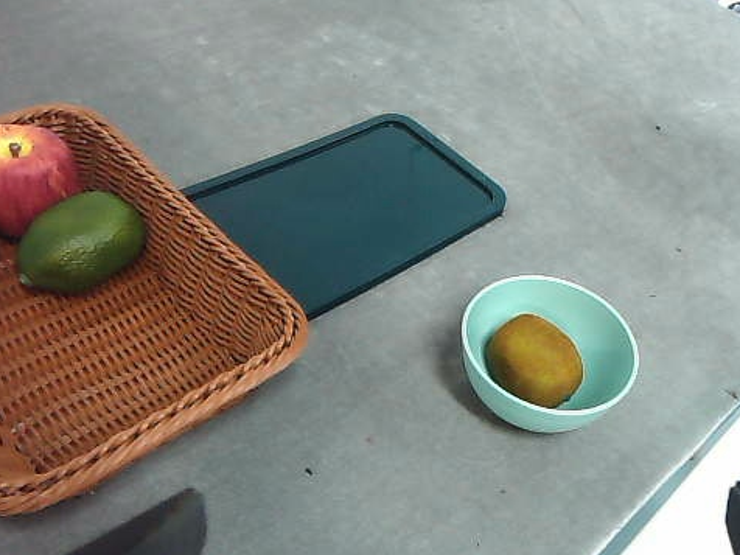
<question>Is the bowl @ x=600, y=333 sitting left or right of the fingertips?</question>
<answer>right</answer>
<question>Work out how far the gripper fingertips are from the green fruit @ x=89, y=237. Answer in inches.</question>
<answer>16.2</answer>
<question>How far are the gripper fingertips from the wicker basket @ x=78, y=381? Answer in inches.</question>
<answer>15.3</answer>
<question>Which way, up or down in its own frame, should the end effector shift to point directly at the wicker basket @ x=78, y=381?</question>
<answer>down</answer>
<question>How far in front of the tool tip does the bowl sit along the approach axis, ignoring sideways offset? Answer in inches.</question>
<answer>14.5</answer>
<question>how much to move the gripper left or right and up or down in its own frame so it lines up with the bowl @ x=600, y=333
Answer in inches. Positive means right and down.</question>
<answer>3.7, 4.1</answer>
